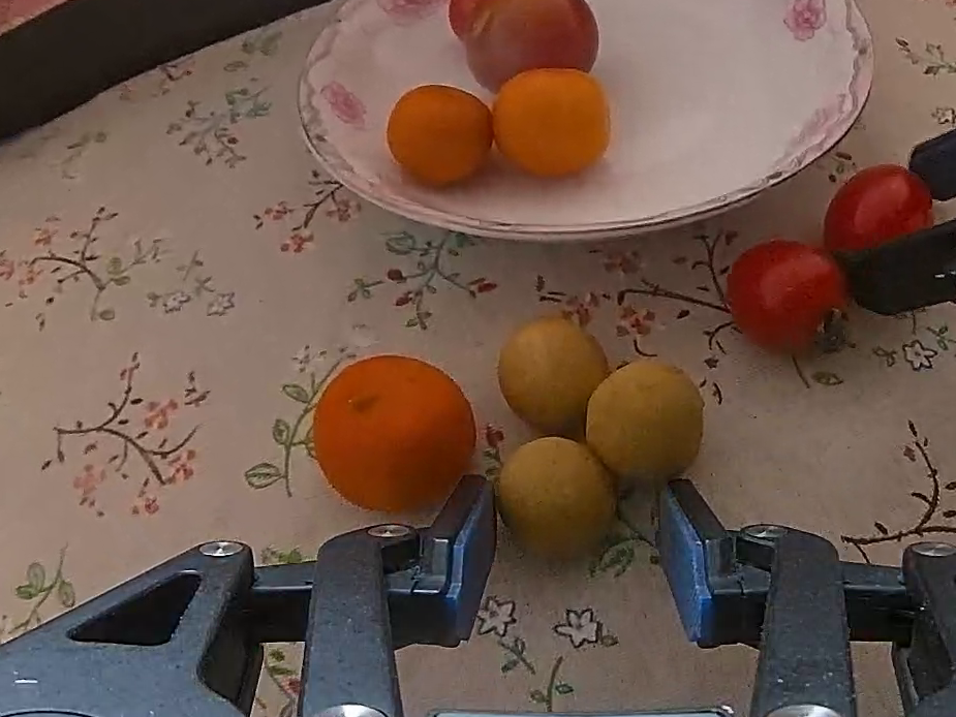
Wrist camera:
What horizontal direction, left or right, takes the plate seen at <735, 70> to the floral cloth seen at <97, 332> in this picture?
[A] right
[B] left

[B]

To get to the small red tomato seen at <787, 289>, must the floral cloth seen at <97, 332> move right or left in the picture?
[A] right
[B] left

[A]

Assess: is the small red tomato seen at <787, 289> too wide for a finger spread of 0.06 m?
[A] No
[B] Yes

[A]

Which way in the image, up or down, should the robot move the small red tomato seen at <787, 289> to put it at the plate seen at <735, 70>?
[A] down
[B] up

[B]

quick one: in the image, would the plate seen at <735, 70> go down or up to get to the floral cloth seen at <97, 332>?
[A] down
[B] up

[A]

